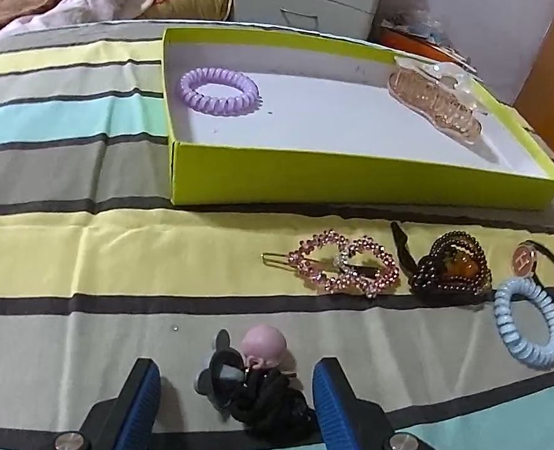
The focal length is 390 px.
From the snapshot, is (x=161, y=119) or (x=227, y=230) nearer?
(x=227, y=230)

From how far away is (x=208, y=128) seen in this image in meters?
0.213

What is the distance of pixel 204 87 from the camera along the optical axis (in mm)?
247

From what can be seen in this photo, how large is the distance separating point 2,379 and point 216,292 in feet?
0.286

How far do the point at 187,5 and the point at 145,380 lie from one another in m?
0.944

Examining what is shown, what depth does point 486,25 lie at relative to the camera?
114.3 centimetres

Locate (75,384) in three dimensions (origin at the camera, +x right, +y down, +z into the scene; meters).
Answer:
(-0.066, 0.052, 0.108)

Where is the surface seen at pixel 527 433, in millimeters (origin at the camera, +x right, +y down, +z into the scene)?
(117, 88, 129)

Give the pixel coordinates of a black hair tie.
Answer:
(269, 401)

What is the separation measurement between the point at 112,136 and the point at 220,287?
0.365 ft

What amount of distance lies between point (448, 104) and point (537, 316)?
0.167 m

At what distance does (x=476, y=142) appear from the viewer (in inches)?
11.48

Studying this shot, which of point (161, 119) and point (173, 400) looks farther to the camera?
point (161, 119)

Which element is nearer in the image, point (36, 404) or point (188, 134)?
point (36, 404)

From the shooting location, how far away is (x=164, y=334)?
0.128 meters

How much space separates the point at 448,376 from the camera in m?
0.142

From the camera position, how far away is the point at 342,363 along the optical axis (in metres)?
0.137

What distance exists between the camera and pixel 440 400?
13.4cm
